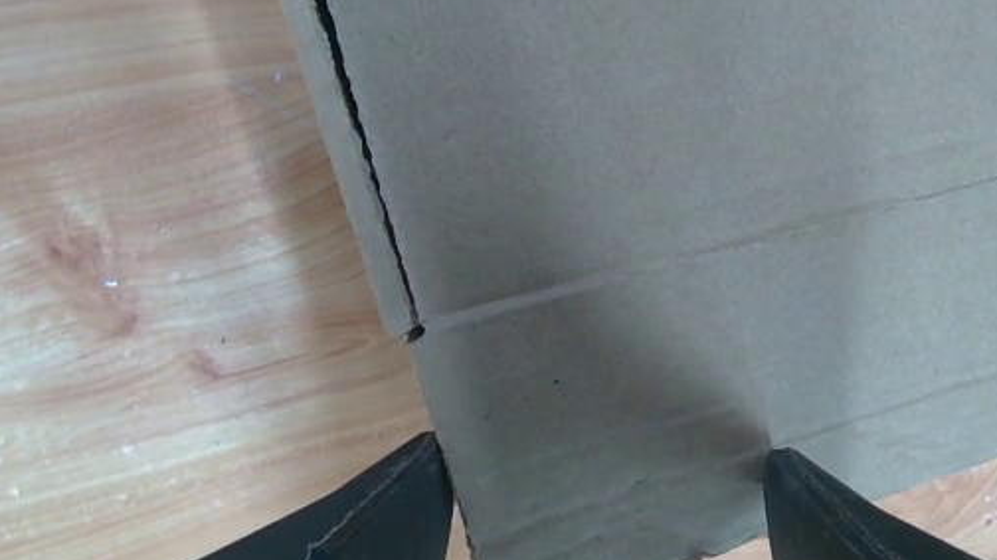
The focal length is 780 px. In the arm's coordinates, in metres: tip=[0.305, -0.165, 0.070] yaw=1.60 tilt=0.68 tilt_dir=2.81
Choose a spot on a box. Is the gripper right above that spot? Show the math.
Box: pixel (839, 169)
Going straight down, the gripper lands at: (607, 451)
Offset right in the image ≈ 0.042 m
Offset up in the image ≈ 0.054 m
Image right, in the arm's axes = (cos(yaw), sin(yaw)) = (cos(1.60), sin(1.60)) = (-0.029, 1.000)
Image up, in the arm's axes = (-sin(yaw), cos(yaw)) = (-1.000, -0.029)
Move = offset right × image right + offset up × image up = 0.042 × (-0.029, 1.000) + 0.054 × (-1.000, -0.029) = (-0.055, 0.040) m
Target = tip + move = (0.305, -0.165) + (-0.055, 0.040) = (0.250, -0.125) m
Distance to move = √((-0.055)² + 0.040²) = 0.068 m
Lined up (within 0.02 m)? 0.068 ≥ 0.02, so no
